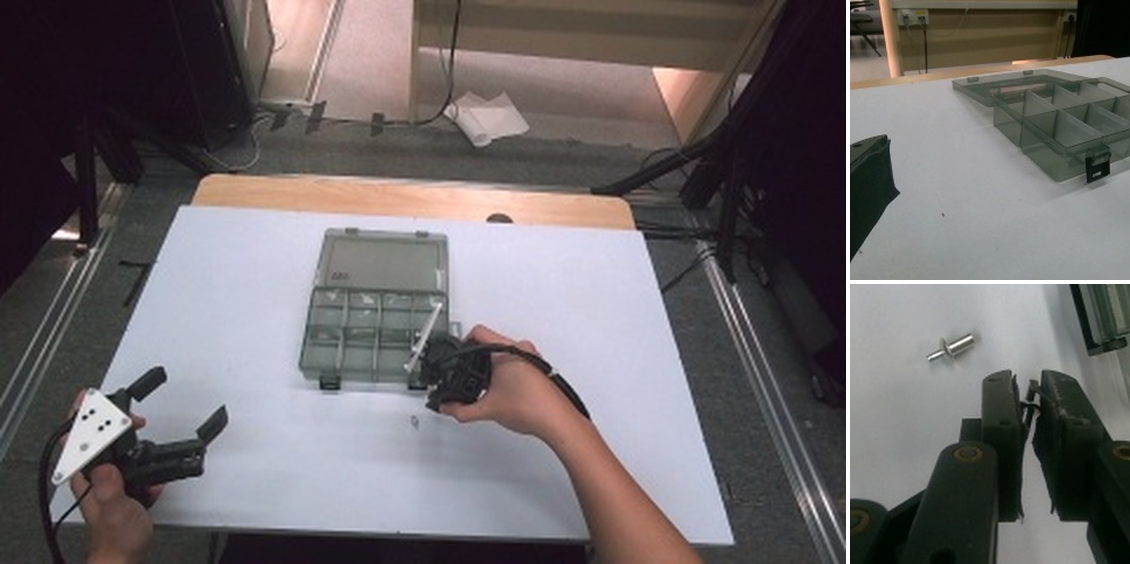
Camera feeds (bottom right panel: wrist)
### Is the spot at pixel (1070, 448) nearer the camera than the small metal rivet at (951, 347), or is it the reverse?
The nearer one is the spot at pixel (1070, 448).

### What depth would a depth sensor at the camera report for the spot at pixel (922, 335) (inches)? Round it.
About 5 in.

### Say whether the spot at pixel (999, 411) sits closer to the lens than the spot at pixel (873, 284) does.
yes

